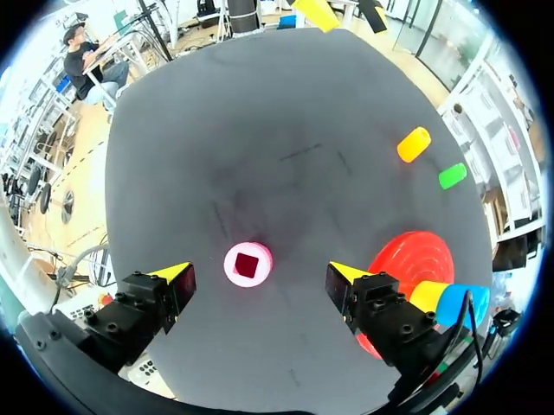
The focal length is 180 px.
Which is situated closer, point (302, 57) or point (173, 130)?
point (173, 130)

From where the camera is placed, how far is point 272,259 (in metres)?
0.178

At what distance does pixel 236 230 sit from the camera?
0.616 feet

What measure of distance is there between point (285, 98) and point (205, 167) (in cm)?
14.7

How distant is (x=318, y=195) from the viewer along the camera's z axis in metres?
0.192

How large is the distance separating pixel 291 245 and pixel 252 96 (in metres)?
0.211

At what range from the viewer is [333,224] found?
183 mm

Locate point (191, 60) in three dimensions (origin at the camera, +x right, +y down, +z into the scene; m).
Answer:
(-0.162, -0.308, 0.281)

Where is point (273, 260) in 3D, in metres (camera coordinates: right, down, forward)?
(0.007, 0.059, 0.178)

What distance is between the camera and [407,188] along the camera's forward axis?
7.37 inches

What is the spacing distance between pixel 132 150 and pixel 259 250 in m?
0.257

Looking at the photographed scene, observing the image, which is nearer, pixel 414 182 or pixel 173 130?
pixel 414 182

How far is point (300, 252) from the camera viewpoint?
0.178m

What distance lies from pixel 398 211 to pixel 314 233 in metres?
0.113

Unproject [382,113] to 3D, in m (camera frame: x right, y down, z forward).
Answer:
(0.179, -0.138, 0.219)

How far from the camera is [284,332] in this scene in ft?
0.514

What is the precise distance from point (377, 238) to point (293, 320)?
5.02 inches

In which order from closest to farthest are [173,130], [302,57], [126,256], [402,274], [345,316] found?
[345,316], [402,274], [126,256], [173,130], [302,57]

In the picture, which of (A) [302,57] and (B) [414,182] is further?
(A) [302,57]

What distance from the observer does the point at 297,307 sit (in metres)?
0.164

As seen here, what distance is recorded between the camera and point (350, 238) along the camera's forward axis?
0.585 feet

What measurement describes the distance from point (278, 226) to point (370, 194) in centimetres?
11.4

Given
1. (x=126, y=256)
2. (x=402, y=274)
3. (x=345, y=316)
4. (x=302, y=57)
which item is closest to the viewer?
(x=345, y=316)
